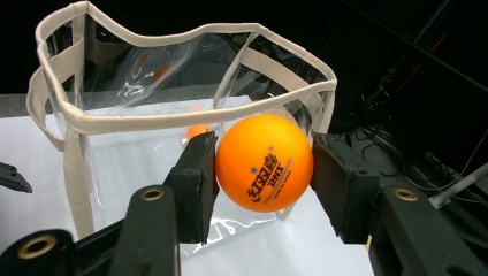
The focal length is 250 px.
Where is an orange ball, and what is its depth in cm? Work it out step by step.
Pixel: (262, 156)
Edge pixels: (215, 163), (312, 163)
Size in pixels = 312 − 215 = 97 px
Physical size ≈ 3.6 cm
Depth = focal length × physical size / size in pixels = 250 × 3.6 / 97 = 9.3 cm
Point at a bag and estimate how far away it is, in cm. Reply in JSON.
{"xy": [131, 86], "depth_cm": 30.3}
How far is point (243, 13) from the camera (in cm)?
114.0
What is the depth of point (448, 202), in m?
1.398
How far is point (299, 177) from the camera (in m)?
0.090
